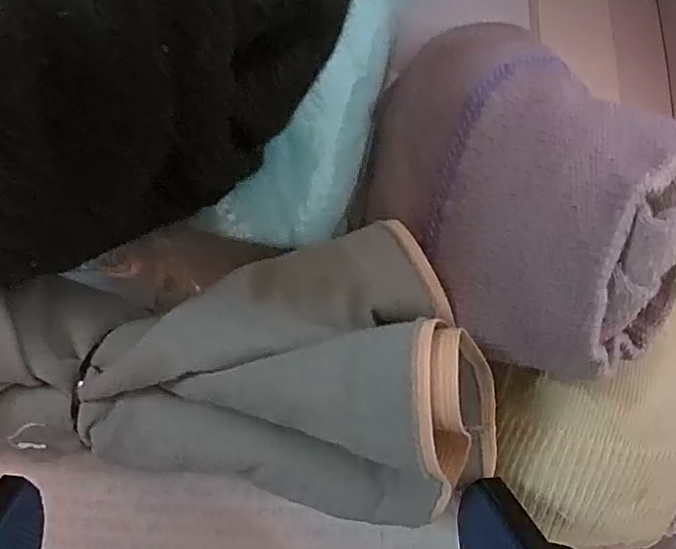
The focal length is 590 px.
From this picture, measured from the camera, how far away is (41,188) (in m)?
0.105

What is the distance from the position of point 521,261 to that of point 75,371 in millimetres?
128

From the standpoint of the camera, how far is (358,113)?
176mm

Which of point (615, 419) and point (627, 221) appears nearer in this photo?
point (627, 221)

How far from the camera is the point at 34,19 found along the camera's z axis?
7.2 centimetres

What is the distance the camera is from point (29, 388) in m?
0.158

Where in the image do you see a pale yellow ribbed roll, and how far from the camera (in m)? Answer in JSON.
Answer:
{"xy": [600, 444], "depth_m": 0.162}

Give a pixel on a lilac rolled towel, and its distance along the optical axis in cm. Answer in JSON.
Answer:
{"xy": [560, 183], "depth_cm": 12.7}

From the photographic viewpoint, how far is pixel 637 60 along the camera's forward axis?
0.237m

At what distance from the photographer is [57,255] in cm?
13.2

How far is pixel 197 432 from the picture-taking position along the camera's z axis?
0.157m

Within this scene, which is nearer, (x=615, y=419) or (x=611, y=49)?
(x=615, y=419)

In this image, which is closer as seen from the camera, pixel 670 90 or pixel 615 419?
pixel 615 419

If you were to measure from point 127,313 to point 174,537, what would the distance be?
0.082 m

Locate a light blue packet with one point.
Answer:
(339, 78)

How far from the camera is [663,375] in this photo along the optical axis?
6.46 inches

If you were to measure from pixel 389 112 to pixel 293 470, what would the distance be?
4.52 inches

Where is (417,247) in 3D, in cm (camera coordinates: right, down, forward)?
(2.1, -0.7, 15.6)

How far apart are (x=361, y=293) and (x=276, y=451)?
0.164ft

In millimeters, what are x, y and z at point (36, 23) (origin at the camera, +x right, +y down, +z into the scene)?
(-43, -38, 73)
